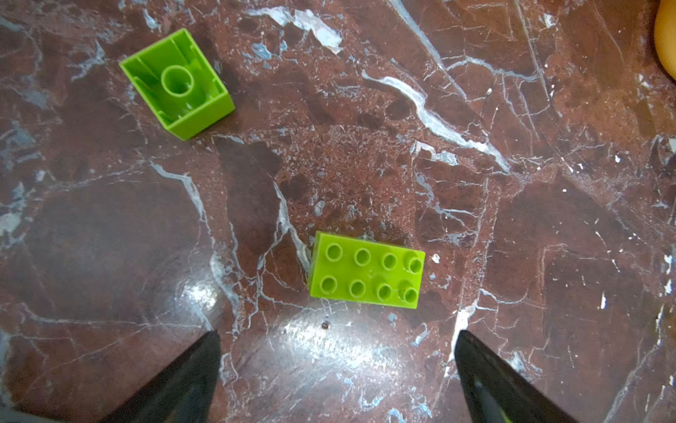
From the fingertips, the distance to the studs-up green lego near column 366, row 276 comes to 4.5 cm.
